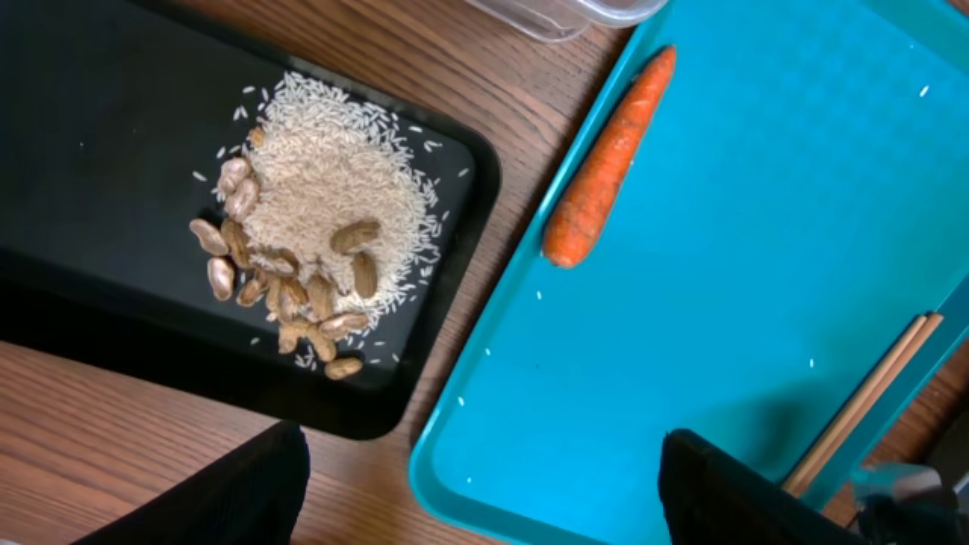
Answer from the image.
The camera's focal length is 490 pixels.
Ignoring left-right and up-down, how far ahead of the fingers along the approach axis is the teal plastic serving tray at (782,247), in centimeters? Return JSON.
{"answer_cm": 21.4}
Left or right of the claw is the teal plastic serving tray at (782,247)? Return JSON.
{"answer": "right"}
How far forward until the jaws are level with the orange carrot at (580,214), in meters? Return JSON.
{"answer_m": 0.184}
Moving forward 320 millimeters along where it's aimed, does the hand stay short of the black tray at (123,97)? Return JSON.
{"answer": false}
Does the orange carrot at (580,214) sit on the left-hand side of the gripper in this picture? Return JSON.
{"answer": false}
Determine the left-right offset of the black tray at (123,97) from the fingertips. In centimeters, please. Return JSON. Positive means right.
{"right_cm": -18.5}
